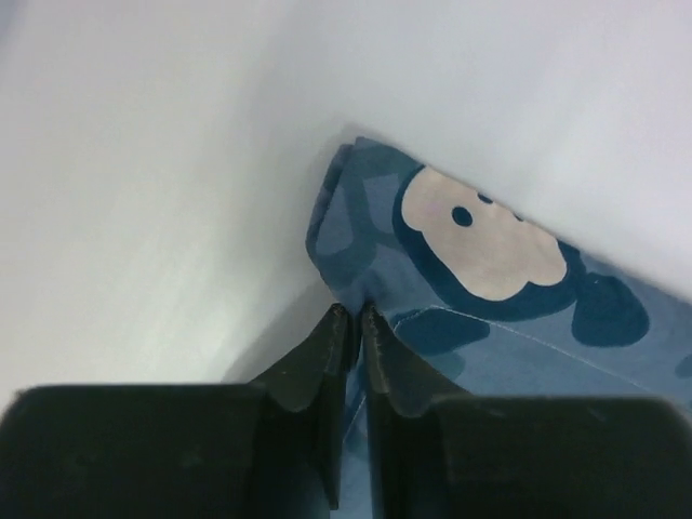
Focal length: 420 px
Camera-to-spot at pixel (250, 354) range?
0.172 m
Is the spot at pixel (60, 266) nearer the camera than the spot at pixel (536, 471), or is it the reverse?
the spot at pixel (536, 471)
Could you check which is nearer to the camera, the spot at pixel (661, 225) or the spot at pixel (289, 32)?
the spot at pixel (289, 32)
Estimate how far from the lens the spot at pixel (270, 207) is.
0.157 m
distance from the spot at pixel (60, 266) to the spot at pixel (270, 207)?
0.083 m
